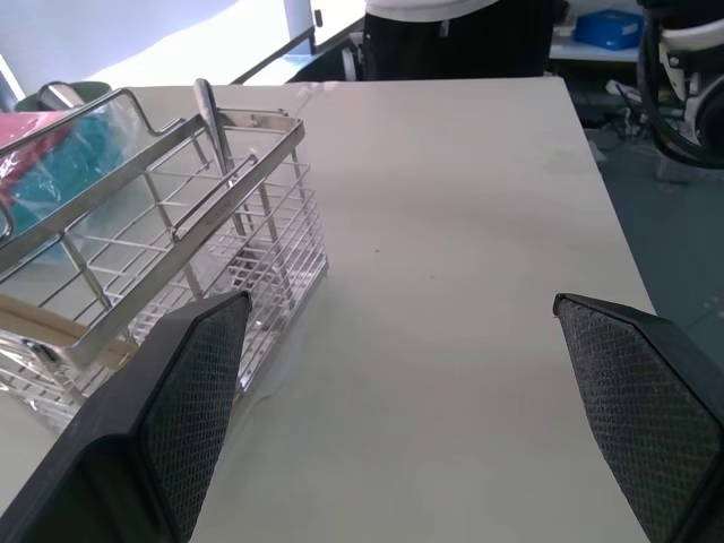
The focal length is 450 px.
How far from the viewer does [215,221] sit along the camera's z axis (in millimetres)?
220

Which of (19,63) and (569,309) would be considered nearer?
(569,309)

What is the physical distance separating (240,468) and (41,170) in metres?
0.348

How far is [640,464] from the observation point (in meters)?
0.072

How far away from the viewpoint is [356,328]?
328 mm

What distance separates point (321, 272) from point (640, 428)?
0.295 metres

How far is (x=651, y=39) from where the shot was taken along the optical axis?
0.887 feet

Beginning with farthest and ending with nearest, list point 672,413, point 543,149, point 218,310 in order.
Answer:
point 543,149
point 218,310
point 672,413

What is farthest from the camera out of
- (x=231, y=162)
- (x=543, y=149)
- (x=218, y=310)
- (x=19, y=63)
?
(x=19, y=63)

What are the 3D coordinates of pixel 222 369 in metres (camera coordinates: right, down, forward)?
(-0.026, 0.018, 0.083)

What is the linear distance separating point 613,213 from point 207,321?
0.419m

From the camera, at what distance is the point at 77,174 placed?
42.9 centimetres

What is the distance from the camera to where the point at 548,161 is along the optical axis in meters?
0.484

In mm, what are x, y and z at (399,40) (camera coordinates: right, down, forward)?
(71, -440, 834)

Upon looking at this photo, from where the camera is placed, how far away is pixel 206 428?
0.075 metres

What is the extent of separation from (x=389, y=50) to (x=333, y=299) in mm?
673

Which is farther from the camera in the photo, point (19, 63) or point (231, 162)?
point (19, 63)

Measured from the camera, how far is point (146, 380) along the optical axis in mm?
63

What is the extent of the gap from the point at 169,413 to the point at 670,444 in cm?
7.3

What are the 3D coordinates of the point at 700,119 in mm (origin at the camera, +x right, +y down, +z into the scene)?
(214, -98, 279)

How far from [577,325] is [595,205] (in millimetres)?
373

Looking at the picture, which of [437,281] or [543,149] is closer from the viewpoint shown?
[437,281]

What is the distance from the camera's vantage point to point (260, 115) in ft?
0.961
